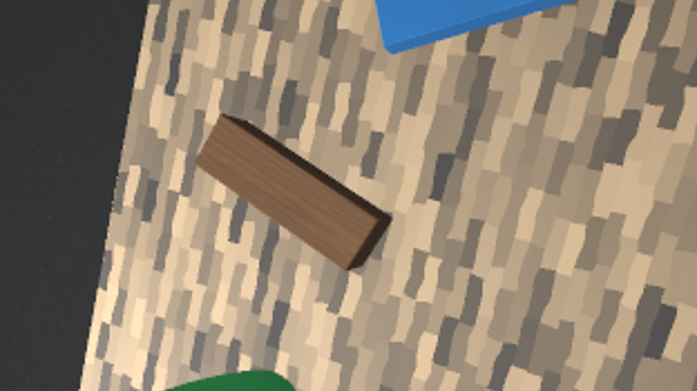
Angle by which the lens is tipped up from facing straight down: 17 degrees
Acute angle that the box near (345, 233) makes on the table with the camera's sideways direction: 33 degrees
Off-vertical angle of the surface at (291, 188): 90 degrees
